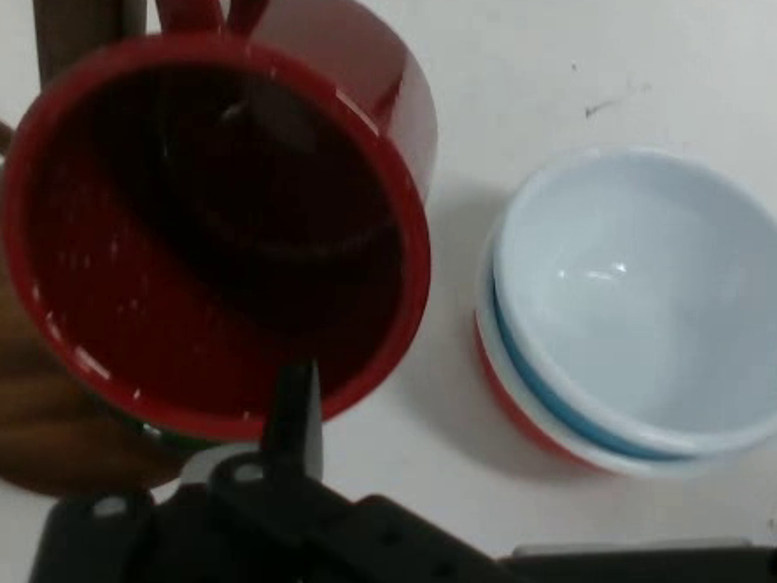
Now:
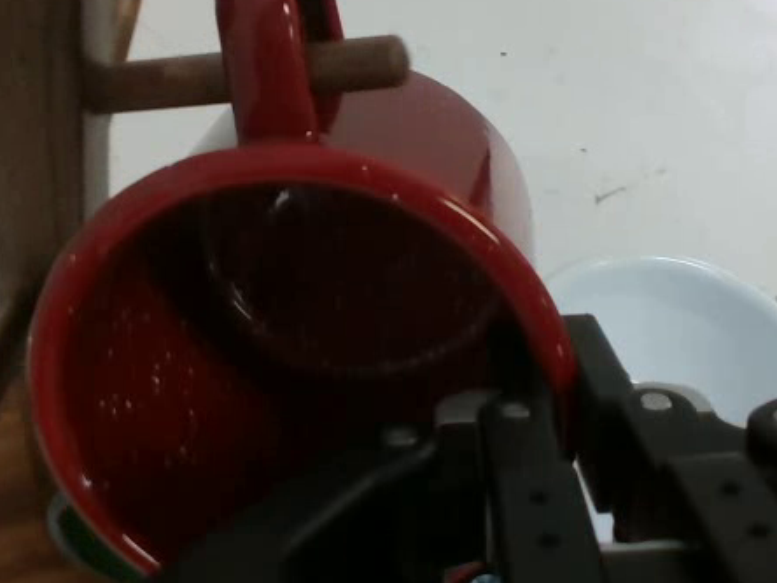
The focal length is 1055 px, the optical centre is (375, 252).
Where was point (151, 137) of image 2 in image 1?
hidden
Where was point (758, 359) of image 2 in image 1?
[732, 240]
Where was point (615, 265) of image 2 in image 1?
[601, 155]
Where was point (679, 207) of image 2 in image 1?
[663, 121]
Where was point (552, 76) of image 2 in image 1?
[543, 0]
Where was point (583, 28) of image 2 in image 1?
out of view
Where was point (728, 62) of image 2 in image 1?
out of view
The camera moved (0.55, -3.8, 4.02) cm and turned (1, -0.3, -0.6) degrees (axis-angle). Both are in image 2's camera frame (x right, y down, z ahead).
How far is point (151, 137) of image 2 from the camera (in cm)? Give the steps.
Same point in image 1: hidden, so can't triangulate
Depth ≈ 50.1 cm
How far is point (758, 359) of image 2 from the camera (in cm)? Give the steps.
Same point in image 1: (732, 240)
Lens distortion: small
Corrected for the turn = (732, 240) rotated by (-1, 0.3, 0.6) degrees = (738, 262)
Disparity in y = 262 − 359 = -97 px
Pixels from centre = 262 − 252 = 10 px
Depth = (focal length × move down − pixels from centre × move ahead) / disparity = (1055 × (-3.8) − 10 × 4.02) / (-97) = (-4009 − 40.2) / (-97) = -4049.2 / (-97) = 41.7 cm
